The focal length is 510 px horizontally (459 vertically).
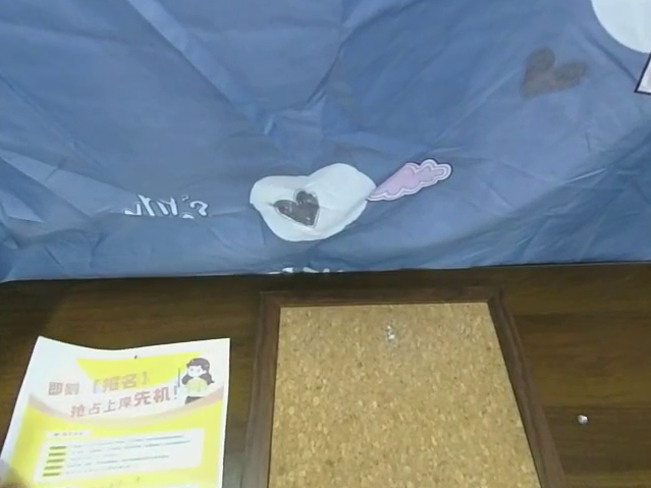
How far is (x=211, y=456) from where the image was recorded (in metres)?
0.498

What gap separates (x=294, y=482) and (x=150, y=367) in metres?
0.217

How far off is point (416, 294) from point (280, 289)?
168mm

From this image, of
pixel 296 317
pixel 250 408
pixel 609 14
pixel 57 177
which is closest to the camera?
pixel 609 14

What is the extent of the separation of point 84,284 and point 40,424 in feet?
0.695

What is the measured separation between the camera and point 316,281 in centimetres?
65.4

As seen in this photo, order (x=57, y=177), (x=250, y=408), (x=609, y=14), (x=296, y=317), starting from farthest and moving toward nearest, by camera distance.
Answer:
1. (x=296, y=317)
2. (x=250, y=408)
3. (x=57, y=177)
4. (x=609, y=14)

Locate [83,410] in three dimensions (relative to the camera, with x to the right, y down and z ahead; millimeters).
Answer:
(-247, 191, 537)

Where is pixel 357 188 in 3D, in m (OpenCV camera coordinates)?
(0.031, -0.057, 0.484)

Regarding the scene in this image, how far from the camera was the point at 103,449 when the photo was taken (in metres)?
0.505

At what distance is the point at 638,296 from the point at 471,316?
0.786 feet

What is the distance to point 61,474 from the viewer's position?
0.489 metres

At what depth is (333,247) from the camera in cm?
62.1

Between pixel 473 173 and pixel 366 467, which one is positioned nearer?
pixel 366 467

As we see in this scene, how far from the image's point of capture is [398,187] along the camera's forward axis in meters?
0.520

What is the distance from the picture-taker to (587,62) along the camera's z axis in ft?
1.394

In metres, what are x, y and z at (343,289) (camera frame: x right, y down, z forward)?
(0.024, 0.064, 0.642)

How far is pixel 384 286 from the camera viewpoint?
0.641m

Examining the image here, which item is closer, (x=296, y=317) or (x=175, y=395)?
(x=175, y=395)

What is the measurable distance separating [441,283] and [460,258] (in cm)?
4.2

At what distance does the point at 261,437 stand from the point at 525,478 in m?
0.254

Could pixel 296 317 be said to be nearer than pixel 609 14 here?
No

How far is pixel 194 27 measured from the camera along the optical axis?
0.974 feet
